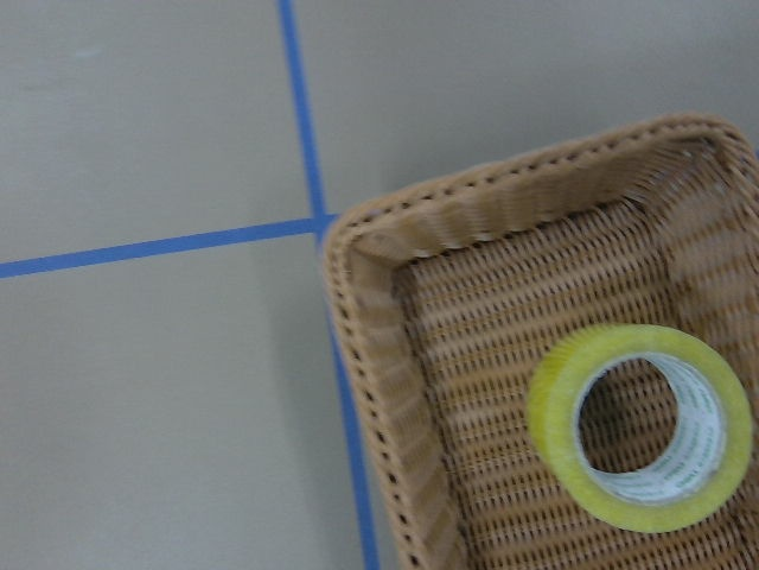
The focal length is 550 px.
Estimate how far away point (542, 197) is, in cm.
32.7
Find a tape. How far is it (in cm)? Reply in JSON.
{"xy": [676, 492], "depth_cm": 29.4}
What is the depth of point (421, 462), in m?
0.324
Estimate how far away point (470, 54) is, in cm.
37.4
